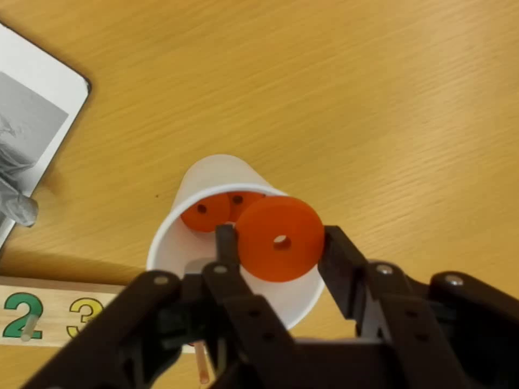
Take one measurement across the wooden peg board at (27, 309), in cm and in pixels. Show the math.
Physical span ≈ 5.1 cm
Edges: (25, 345), (29, 278)
Span in the image = √((29 − 25)² + (345 − 278)²) = 67 px
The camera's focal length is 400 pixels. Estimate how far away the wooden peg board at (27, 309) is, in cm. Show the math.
Distance from the camera = focal length × physical span / span in the image = 400 × 5.1 / 67 = 30.4 cm
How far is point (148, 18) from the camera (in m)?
0.25
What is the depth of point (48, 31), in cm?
24.6
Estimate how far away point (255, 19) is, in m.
0.25
